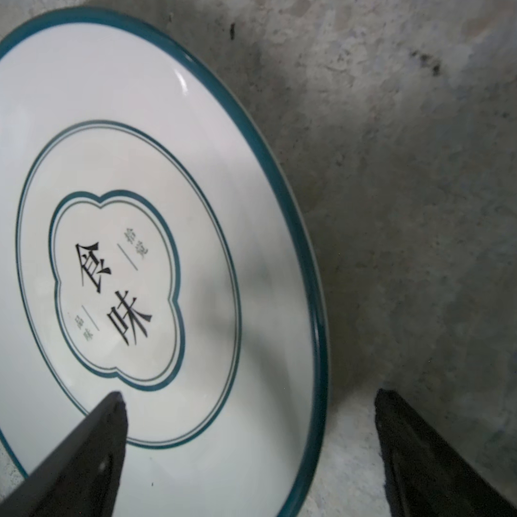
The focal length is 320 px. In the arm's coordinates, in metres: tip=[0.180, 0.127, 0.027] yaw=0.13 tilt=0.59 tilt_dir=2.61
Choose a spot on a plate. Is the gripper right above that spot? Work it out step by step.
Plate: pixel (99, 165)
Where the gripper would land: (272, 375)
Offset right in the image ≈ -0.073 m
Offset up in the image ≈ 0.068 m
Image right, in the arm's axes = (cos(yaw), sin(yaw)) = (cos(0.13), sin(0.13)) = (0.992, 0.130)
Image up, in the arm's axes = (-sin(yaw), cos(yaw)) = (-0.130, 0.992)
Move = offset right × image right + offset up × image up = -0.073 × (0.992, 0.130) + 0.068 × (-0.130, 0.992) = (-0.081, 0.058) m
Goal = tip + move = (0.180, 0.127) + (-0.081, 0.058) = (0.099, 0.185) m
Length of the move = √((-0.081)² + 0.058²) = 0.100 m
Lined up (within 0.02 m)? 0.100 ≥ 0.02, so no
